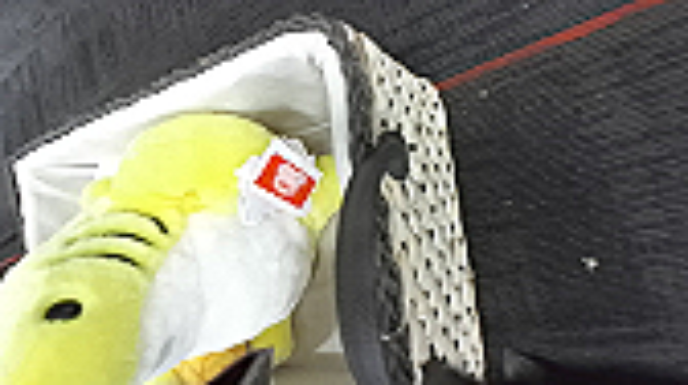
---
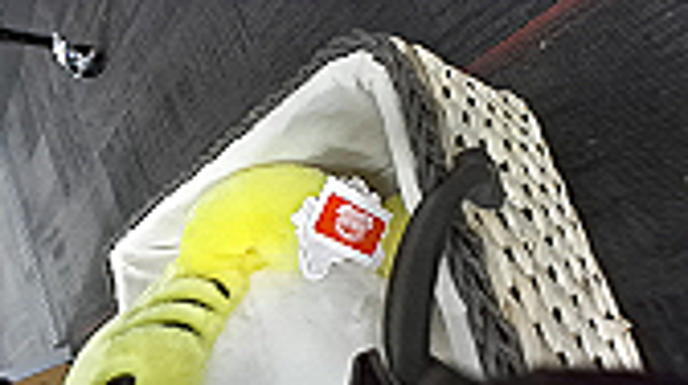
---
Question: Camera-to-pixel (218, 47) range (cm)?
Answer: 57.7

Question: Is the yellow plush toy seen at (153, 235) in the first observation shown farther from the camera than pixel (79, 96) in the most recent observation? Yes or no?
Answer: No

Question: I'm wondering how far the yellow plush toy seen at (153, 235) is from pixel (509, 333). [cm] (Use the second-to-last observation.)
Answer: 28.9

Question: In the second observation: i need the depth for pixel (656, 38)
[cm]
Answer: 26.8

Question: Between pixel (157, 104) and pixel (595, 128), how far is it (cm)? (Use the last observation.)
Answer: 72.2

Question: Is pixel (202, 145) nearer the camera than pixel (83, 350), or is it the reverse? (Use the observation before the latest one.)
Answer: pixel (83, 350)

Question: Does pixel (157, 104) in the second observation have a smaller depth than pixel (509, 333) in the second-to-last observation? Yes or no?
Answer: No

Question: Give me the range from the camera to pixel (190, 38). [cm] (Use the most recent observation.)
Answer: 62.1

